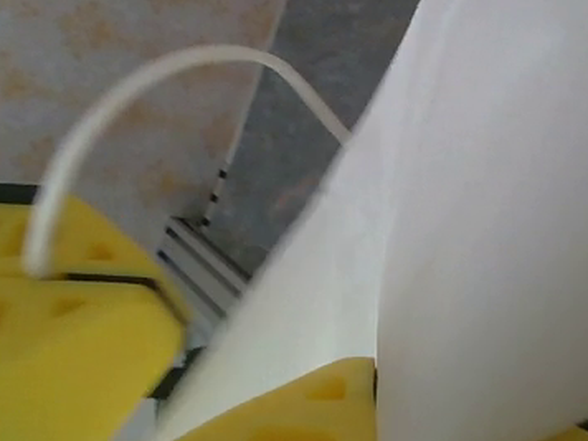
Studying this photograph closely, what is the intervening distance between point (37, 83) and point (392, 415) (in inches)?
25.84

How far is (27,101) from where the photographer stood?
2.162ft

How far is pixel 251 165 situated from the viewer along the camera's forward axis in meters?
0.69

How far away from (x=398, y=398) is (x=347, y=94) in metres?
0.53

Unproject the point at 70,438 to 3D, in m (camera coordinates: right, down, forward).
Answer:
(-0.036, 0.036, 0.118)

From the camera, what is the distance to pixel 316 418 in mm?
76

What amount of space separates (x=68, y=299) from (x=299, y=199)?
50.9cm

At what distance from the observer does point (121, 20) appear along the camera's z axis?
0.68 m

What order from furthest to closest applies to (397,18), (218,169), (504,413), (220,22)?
(218,169), (220,22), (397,18), (504,413)

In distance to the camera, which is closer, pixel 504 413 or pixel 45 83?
pixel 504 413

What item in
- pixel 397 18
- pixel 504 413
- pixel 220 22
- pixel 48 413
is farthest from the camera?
pixel 220 22

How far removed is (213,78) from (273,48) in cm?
10.2

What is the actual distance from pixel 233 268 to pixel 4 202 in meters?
0.56

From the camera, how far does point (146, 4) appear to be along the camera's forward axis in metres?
0.68

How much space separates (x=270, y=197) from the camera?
65.8 centimetres

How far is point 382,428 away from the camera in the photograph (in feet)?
0.24

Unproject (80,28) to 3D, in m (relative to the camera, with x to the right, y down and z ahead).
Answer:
(-0.210, -0.191, 0.657)

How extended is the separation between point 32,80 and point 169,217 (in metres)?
0.22

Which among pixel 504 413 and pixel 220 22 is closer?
pixel 504 413

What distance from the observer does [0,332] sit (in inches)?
4.41

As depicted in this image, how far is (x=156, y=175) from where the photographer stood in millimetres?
770

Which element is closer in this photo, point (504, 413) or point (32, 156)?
point (504, 413)

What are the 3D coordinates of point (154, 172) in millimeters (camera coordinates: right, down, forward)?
(-156, -57, 767)
